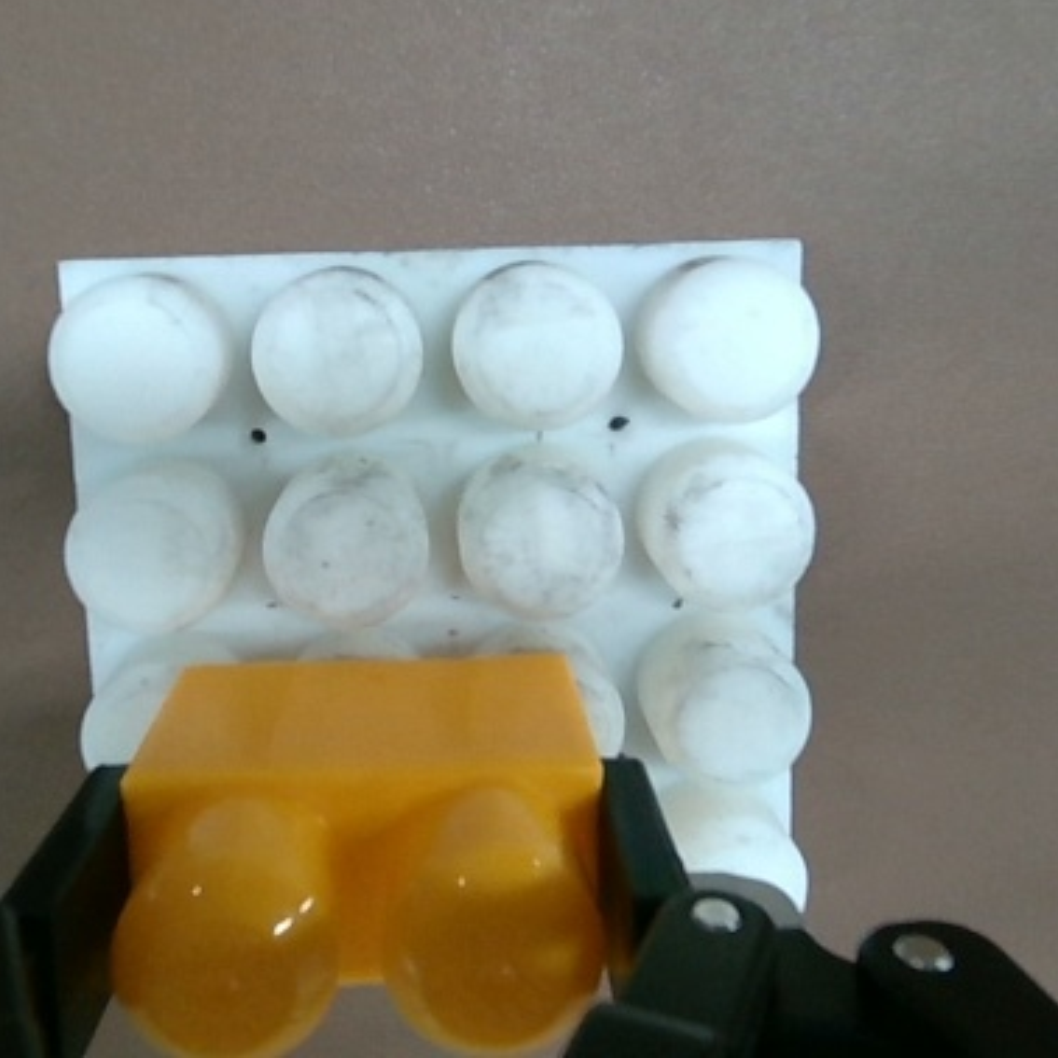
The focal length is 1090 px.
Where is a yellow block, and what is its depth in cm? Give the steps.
Position in the image: (348, 821)
Edge pixels: (132, 862), (594, 851)
Apparent span = √((594 − 132)² + (862 − 851)²) = 462 px
Physical span ≈ 5.9 cm
Distance from the camera = focal length × physical span / apparent span = 1090 × 5.9 / 462 = 13.9 cm
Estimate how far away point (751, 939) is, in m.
0.108
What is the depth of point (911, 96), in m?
0.188
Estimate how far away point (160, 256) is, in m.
0.190
